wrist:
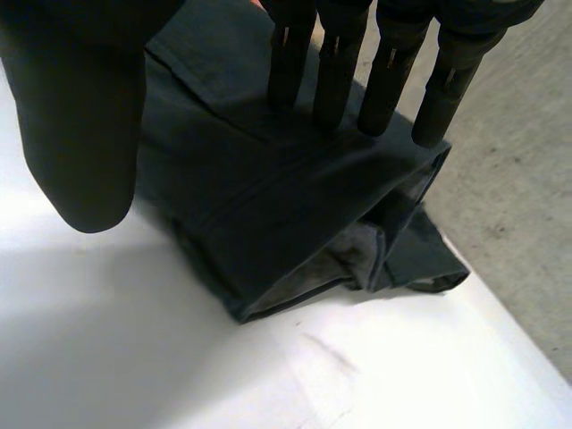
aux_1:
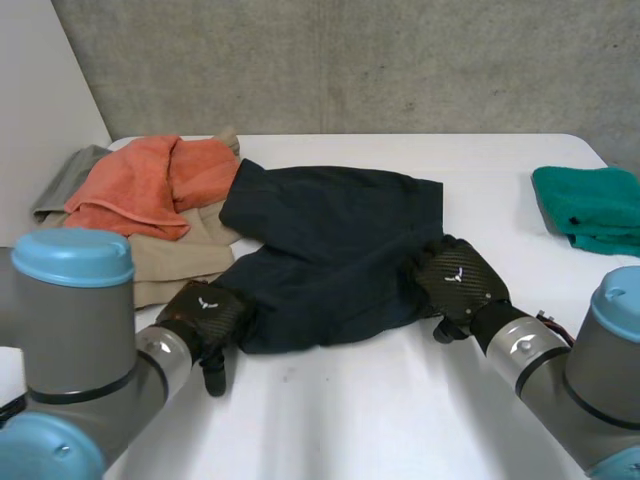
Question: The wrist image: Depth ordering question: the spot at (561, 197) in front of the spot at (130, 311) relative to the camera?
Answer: no

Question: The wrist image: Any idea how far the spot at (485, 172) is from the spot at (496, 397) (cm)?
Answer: 39.7 cm

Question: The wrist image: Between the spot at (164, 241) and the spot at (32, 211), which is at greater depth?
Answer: the spot at (164, 241)

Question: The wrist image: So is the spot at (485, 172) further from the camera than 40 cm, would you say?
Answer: yes

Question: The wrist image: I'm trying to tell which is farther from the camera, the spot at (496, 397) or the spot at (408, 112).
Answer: the spot at (408, 112)

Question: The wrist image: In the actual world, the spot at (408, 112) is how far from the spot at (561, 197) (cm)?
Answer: 29.0 cm

